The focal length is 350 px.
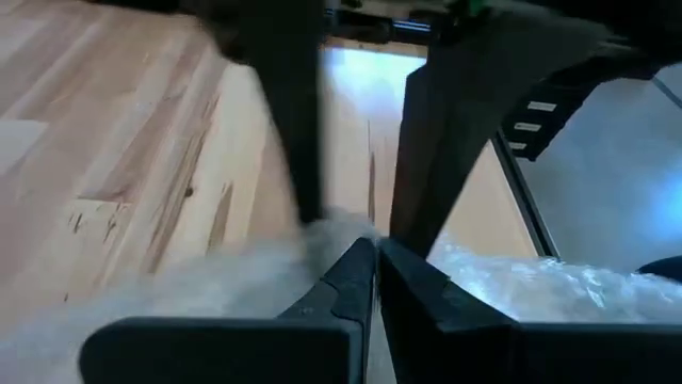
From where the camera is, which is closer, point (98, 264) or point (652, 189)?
point (98, 264)

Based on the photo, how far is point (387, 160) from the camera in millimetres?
324

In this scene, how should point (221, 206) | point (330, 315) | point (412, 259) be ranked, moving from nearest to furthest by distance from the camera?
point (330, 315)
point (412, 259)
point (221, 206)

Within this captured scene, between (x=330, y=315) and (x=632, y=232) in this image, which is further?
(x=632, y=232)

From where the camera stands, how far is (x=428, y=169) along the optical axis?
122 millimetres

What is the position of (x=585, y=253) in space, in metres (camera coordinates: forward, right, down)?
(1.173, 0.829, 0.201)

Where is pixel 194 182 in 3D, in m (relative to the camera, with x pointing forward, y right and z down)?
(0.277, -0.120, -0.009)

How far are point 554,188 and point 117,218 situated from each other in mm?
1502

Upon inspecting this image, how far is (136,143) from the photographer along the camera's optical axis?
11.65 inches

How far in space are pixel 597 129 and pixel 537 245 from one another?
5.919 feet

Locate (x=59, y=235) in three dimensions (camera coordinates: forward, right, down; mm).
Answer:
(232, -194, 28)

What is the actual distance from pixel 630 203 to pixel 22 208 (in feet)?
5.811

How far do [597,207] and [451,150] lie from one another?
1532 mm

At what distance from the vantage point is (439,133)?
117mm

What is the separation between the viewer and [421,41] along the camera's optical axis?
478 mm

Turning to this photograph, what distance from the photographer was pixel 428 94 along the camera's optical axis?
0.126m

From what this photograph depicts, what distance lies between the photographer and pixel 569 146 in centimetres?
155.6

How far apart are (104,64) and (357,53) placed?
0.942ft

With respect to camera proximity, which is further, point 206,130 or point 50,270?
point 206,130

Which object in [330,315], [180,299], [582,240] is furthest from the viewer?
[582,240]

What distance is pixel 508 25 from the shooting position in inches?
4.01

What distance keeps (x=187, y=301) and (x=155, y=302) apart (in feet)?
0.063

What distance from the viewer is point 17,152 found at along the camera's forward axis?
0.273 meters
